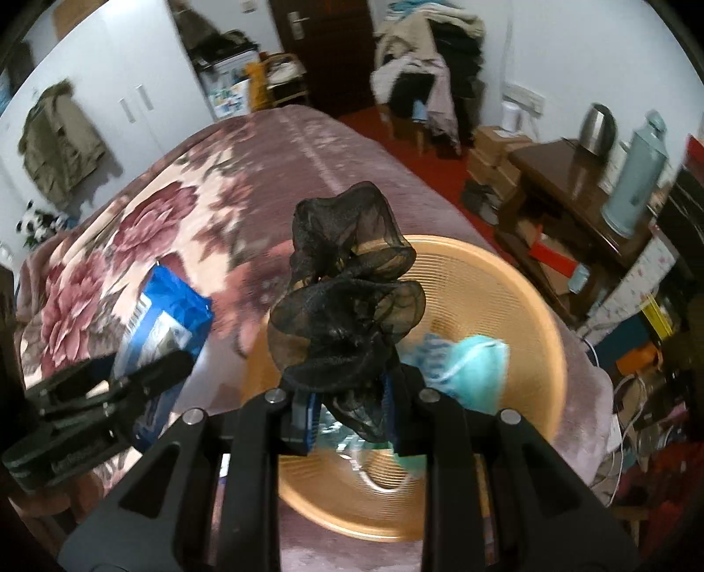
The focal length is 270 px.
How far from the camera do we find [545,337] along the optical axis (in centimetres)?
16.9

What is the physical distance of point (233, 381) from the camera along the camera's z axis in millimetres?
337

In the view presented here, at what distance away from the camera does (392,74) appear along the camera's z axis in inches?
43.88

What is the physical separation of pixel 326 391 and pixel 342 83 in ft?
7.951

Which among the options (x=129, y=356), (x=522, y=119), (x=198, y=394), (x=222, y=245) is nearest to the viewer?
(x=129, y=356)

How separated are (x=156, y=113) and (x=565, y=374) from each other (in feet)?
6.333

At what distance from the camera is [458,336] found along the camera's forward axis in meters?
0.278

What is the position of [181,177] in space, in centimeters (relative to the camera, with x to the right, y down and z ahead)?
(-59.9, -37.3, 79.6)

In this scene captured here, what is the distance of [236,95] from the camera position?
126.3 cm

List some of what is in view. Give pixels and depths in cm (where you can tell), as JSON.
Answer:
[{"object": "black mesh scrunchie", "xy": [348, 291]}, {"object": "orange plastic basket", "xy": [506, 299], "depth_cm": 21.9}, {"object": "cluttered dark table", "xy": [568, 176], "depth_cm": 60.8}, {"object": "teal face mask", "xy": [478, 370], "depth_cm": 19.8}]

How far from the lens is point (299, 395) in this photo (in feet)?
0.264

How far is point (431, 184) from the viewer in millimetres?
1335

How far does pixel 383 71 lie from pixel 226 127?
883mm

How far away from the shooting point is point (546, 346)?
0.543 feet

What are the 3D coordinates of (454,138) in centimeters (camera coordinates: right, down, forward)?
(55.3, -73.5, 119.0)

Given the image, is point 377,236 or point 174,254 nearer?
point 377,236

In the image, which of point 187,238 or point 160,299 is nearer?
point 160,299

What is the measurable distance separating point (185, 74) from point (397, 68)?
121.3 centimetres
